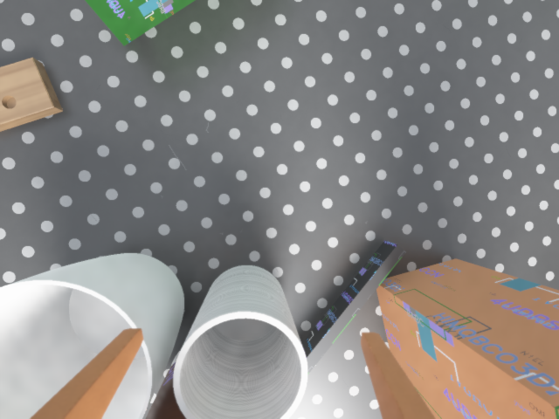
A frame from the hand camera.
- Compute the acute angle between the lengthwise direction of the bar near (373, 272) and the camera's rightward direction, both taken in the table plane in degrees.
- 50 deg
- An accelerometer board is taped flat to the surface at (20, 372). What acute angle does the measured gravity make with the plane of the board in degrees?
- 4 deg
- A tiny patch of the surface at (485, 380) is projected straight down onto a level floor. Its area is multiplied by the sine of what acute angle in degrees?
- 0 deg
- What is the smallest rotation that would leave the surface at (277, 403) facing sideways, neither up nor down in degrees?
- 0 deg
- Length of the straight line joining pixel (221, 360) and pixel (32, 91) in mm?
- 208 millimeters
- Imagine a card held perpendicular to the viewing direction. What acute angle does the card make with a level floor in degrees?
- 7 deg
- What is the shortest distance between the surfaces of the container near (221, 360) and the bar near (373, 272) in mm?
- 24 millimeters
